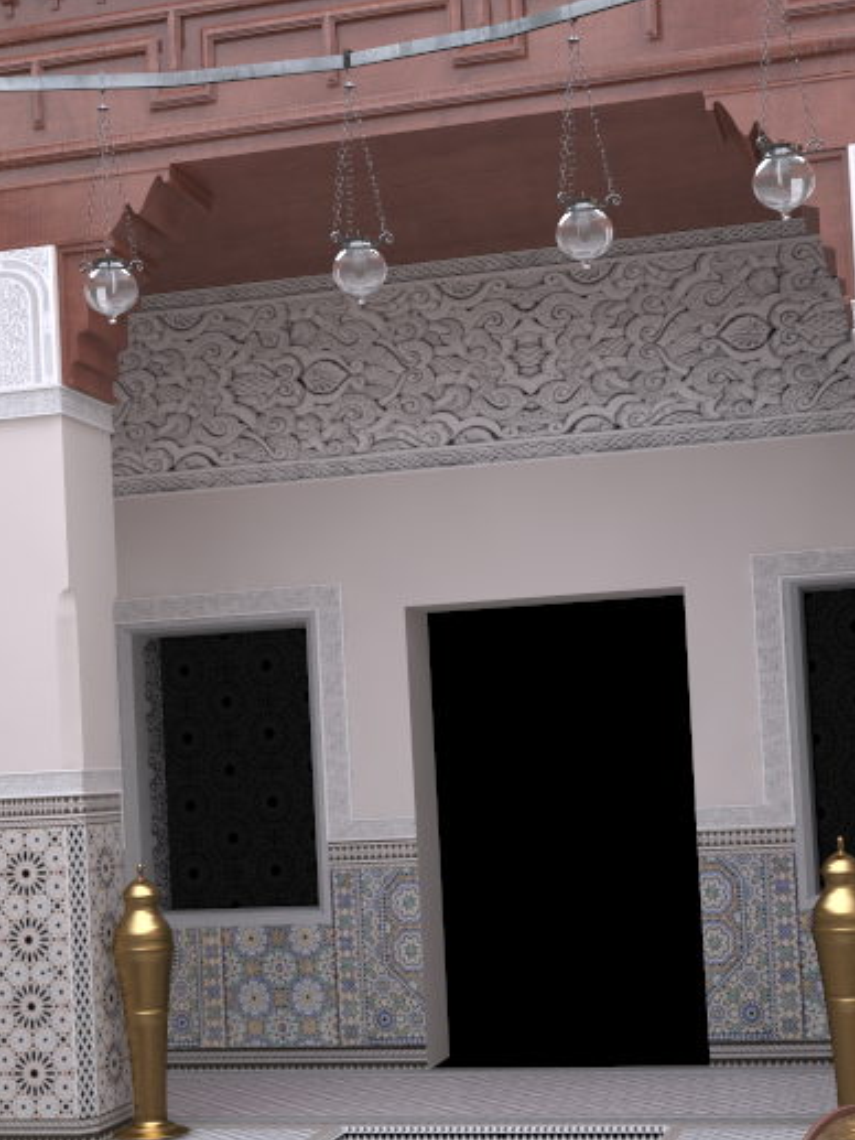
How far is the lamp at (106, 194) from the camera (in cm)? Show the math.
Opposite edges: (104, 92), (92, 309)
Real span ≈ 32.1 cm
Span in pixels = sqrt((104 - 92)^2 + (309 - 92)^2) = 217 px
Focal length ≈ 1950 px
Distance = focal length * real span / span in pixels = 1950 * 32.1 / 217 = 288.5 cm
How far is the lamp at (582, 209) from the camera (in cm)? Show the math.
Opposite edges: (577, 31), (572, 260)
Real span ≈ 31.6 cm
Span in pixels = sqrt((577 - 572)^2 + (260 - 31)^2) = 229 px
Distance = focal length * real span / span in pixels = 1950 * 31.6 / 229 = 269.1 cm
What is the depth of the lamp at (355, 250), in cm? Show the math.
Opposite edges: (348, 62), (348, 297)
Real span ≈ 34.2 cm
Span in pixels = 297 - 62 = 235 px
Distance = focal length * real span / span in pixels = 1950 * 34.2 / 235 = 283.8 cm
